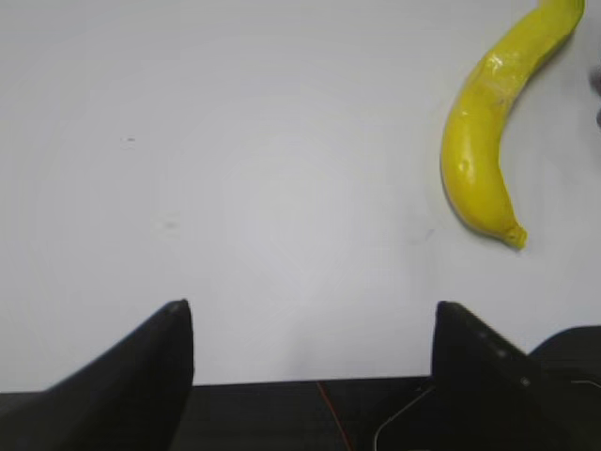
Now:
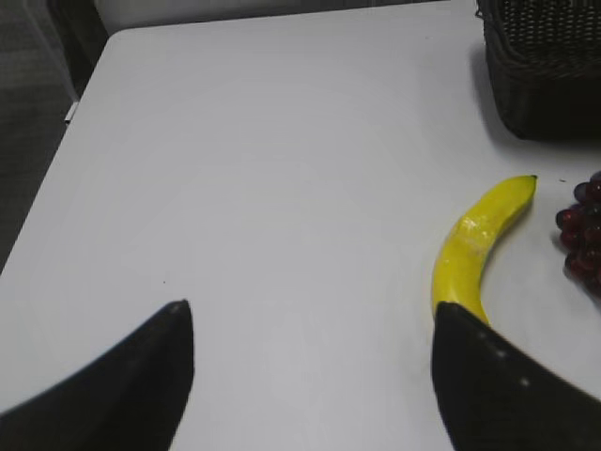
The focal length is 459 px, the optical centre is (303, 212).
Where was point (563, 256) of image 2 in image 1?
[599, 101]
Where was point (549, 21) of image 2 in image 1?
out of view
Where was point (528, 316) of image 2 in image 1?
[548, 173]
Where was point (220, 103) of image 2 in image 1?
out of view
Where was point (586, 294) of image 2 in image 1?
out of view
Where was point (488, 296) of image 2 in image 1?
[506, 151]
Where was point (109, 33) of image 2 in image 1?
out of view
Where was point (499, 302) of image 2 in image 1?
[517, 158]
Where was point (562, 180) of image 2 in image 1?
out of view
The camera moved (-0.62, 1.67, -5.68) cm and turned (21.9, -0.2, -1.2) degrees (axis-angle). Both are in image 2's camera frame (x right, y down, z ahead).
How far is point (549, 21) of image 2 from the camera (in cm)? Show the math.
Match in image 1: out of view, so can't triangulate
Depth by eye ≈ 51.3 cm
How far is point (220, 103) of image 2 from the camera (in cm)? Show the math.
Match in image 1: out of view, so can't triangulate
Depth by eye ≈ 54.1 cm
